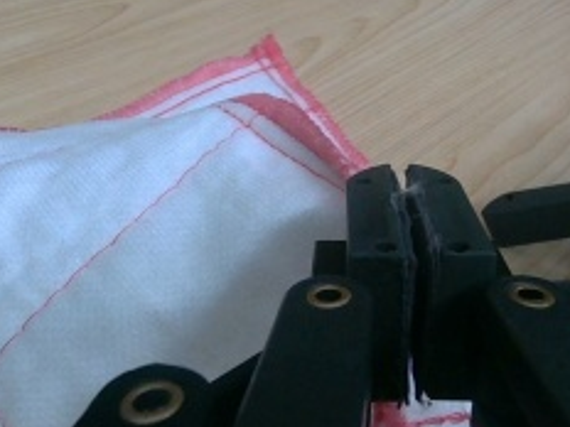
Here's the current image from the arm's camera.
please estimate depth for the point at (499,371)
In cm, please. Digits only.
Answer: 7.0
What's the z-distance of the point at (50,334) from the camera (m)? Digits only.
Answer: 0.145
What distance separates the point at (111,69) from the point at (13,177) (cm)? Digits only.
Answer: 7.7
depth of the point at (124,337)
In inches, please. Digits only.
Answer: 5.9
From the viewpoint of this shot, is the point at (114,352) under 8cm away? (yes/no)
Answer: no
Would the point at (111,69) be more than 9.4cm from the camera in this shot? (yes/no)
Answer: yes
